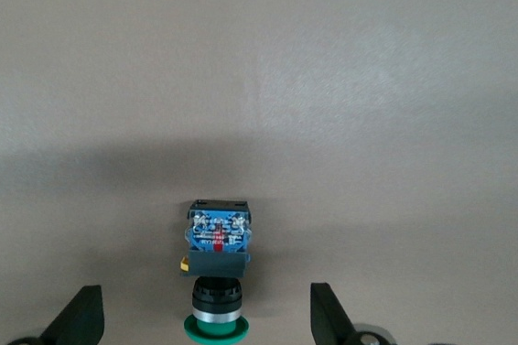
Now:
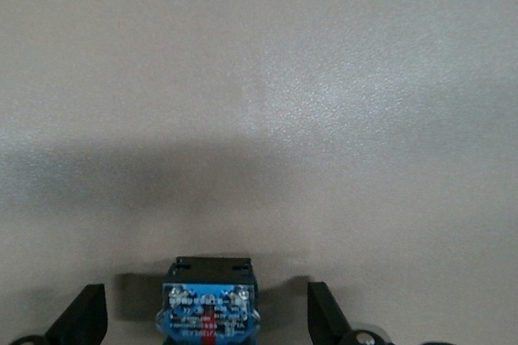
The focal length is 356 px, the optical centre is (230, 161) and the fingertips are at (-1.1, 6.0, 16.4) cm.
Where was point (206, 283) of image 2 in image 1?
[218, 210]
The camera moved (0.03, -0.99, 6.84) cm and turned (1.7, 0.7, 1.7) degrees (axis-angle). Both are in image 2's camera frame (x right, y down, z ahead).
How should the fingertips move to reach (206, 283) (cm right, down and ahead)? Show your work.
In image 1: (218, 210)
Lens distortion: small
Without the rotation = (218, 210) rotated by (-1.7, -0.7, -1.7) degrees = (215, 221)
Parallax in y = 221 - 283 = -62 px
Pixels from centre = 221 - 161 = 60 px
Depth = (focal length * move down - pixels from centre * move ahead) / parallax = (356 * (-0.99) - 60 * 6.84) / (-62) = (-352.44 - 410.4) / (-62) = -762.84 / (-62) = 12.3 cm
Right of the camera = (x - centre x) * depth / focal length = (206 - 230) * 12.3 / 356 = -0.8 cm
Down from the camera = (y - centre y) * depth / focal length = (283 - 161) * 12.3 / 356 = 4.2 cm
Offset = (right, down, depth) - fingertips = (-0.8, 4.2, 12.3) - (-1.1, 6.0, 16.4) = (0.3, -1.8, -4.1) cm
Between the fingers? no
